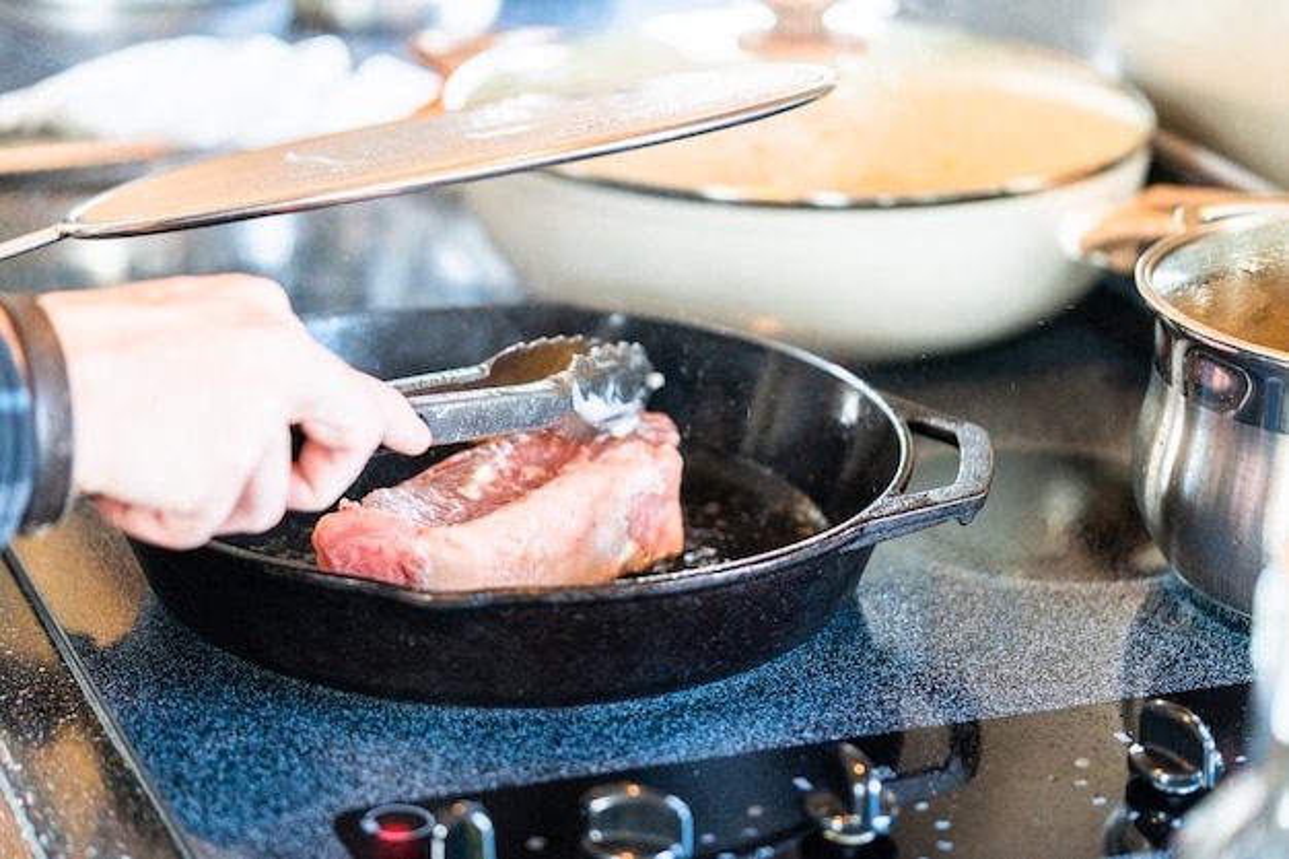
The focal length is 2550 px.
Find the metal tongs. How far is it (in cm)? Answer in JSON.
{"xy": [534, 388], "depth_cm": 103.8}
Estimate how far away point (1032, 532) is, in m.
1.085
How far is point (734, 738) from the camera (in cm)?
92.4
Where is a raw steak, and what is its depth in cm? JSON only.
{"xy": [519, 516], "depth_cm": 98.4}
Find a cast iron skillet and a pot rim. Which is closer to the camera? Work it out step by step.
Cast iron skillet: pixel (616, 614), depth ~ 90.1 cm
Pot rim: pixel (855, 202), depth ~ 113.1 cm
Depths: 90.1 < 113.1
Answer: cast iron skillet
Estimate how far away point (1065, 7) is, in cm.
142.6
